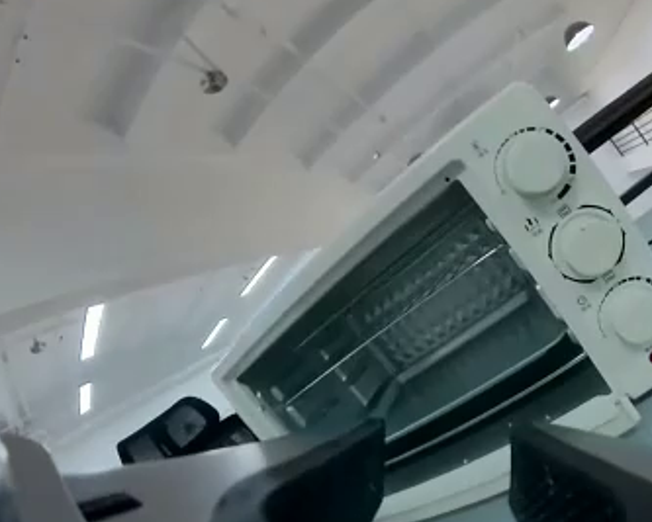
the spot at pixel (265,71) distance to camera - 9.9 ft.
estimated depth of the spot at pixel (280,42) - 9.2 ft.
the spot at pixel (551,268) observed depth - 0.5 ft.
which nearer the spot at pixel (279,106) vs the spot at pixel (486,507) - The spot at pixel (486,507).
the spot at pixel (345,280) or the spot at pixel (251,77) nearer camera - The spot at pixel (345,280).
